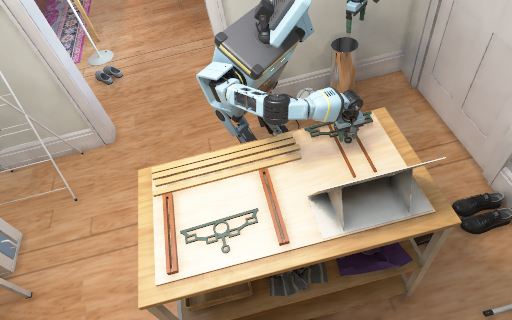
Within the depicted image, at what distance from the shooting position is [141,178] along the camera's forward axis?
162.2cm

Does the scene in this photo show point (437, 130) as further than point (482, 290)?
Yes

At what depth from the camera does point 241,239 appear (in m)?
1.349

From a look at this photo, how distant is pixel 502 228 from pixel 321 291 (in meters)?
1.275

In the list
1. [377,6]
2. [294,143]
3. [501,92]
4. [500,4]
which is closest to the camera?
[294,143]

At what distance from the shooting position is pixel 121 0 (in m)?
4.694

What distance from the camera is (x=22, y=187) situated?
285.3 centimetres

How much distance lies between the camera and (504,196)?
7.174ft

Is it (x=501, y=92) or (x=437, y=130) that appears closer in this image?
(x=501, y=92)

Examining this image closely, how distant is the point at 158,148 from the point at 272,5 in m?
1.803

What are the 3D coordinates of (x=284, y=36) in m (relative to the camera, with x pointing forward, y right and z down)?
(1.330, 0.106, -0.461)

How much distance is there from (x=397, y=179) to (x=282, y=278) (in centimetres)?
70.9

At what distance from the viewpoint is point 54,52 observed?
2.354 m

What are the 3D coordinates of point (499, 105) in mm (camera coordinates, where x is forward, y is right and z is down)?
(2079, 1422, -318)

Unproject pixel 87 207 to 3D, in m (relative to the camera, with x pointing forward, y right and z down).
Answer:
(2.637, -1.248, 0.352)

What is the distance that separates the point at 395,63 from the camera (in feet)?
9.919

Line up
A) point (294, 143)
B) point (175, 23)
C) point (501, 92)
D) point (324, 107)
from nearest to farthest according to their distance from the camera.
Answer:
point (324, 107)
point (294, 143)
point (501, 92)
point (175, 23)

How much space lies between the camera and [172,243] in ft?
4.444

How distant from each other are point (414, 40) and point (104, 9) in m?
3.817

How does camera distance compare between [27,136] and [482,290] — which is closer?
[482,290]

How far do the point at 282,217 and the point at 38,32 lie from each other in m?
1.975

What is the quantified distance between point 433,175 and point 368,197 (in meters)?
1.268

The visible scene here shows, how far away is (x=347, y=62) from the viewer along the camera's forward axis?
2.643 metres
